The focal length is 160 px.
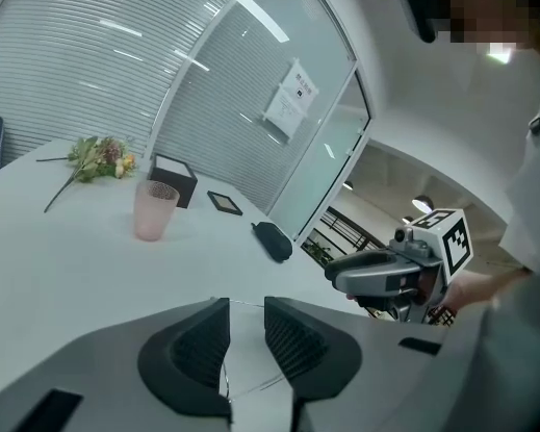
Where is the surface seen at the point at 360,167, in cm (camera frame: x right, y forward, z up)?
(298.7, 482.8, 160.1)

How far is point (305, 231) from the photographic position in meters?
2.280

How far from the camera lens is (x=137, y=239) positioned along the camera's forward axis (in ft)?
0.742

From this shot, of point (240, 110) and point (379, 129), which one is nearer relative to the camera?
point (240, 110)

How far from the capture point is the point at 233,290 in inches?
10.40

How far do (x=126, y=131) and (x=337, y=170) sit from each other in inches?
86.82

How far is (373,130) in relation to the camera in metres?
1.996

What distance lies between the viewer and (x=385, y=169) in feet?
13.351

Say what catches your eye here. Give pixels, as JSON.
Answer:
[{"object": "glasses", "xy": [255, 384]}]

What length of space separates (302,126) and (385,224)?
542.5 centimetres

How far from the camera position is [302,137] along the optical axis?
1258mm

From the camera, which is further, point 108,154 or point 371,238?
point 371,238

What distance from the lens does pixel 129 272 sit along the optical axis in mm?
167

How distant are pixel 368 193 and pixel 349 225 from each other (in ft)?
12.660

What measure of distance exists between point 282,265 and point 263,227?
0.461 ft

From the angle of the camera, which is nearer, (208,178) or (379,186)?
(208,178)

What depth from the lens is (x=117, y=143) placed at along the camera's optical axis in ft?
1.003

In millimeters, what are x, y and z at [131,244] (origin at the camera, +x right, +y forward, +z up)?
(-240, 209, -48)
